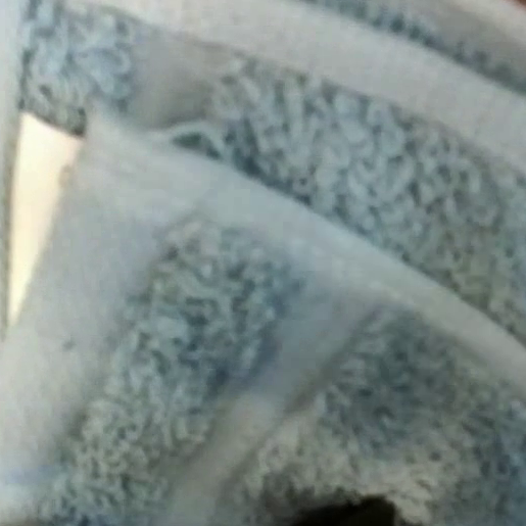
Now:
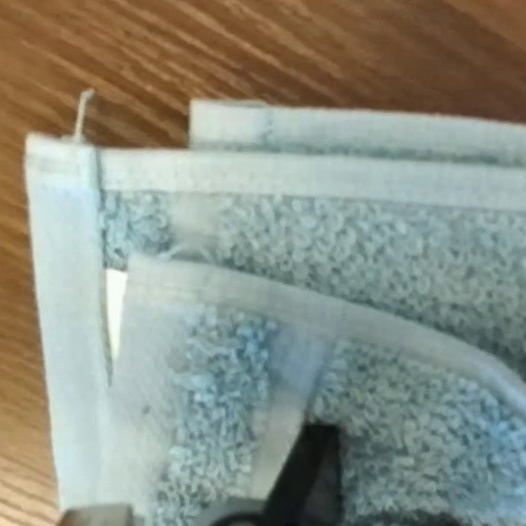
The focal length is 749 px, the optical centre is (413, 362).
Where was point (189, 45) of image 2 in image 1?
out of view
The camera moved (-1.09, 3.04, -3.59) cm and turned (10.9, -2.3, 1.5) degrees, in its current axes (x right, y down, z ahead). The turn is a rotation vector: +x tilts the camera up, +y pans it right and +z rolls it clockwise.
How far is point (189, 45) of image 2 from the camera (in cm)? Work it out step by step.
In image 1: out of view, so can't triangulate
Depth ≈ 13.4 cm
